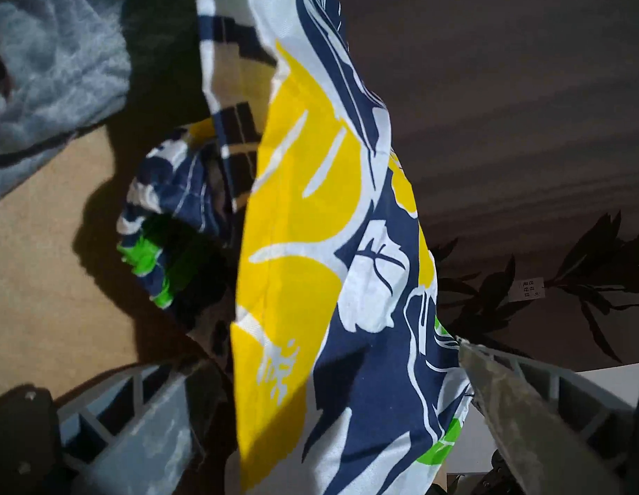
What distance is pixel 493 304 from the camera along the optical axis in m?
1.135

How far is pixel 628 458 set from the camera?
0.044 metres

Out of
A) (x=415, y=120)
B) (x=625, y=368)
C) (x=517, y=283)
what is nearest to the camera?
(x=625, y=368)

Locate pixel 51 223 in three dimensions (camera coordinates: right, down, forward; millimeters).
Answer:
(-69, -6, 83)

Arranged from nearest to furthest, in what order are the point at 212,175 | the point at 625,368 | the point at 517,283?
the point at 212,175
the point at 625,368
the point at 517,283

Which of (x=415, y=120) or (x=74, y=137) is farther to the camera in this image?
(x=415, y=120)

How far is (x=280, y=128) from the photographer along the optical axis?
7.3 cm

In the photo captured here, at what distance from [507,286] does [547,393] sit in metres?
1.199

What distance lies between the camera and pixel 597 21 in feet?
2.012

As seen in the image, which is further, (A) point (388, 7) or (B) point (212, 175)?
(A) point (388, 7)

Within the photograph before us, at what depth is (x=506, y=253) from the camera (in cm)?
136.7

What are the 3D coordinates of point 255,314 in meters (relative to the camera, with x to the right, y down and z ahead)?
(-0.014, 0.014, 0.071)

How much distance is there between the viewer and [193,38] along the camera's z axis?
0.112 meters

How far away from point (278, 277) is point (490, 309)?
125.2cm

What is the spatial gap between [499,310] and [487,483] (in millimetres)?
1054

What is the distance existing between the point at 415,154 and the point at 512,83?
1.082ft

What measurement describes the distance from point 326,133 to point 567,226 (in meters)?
1.466

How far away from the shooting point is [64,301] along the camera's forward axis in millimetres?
83

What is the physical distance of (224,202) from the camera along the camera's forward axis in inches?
3.01

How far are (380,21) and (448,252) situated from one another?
2.819ft

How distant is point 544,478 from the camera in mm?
61

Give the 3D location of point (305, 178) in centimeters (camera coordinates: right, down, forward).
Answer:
(-0.4, -1.6, 8.1)

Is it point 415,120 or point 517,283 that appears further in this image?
point 517,283
